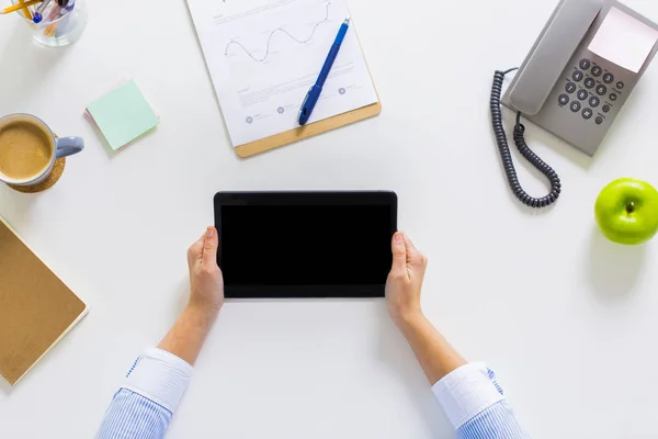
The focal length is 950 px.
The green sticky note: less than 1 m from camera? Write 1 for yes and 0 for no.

0

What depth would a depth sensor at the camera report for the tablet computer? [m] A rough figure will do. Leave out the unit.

1.3

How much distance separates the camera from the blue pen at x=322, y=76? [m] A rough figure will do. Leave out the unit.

1.3

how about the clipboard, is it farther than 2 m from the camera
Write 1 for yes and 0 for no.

0

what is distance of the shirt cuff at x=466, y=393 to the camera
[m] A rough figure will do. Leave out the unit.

1.3

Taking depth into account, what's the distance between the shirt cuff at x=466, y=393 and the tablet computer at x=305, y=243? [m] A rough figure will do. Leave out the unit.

0.3

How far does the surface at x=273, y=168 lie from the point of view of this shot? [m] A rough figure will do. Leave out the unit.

1.3

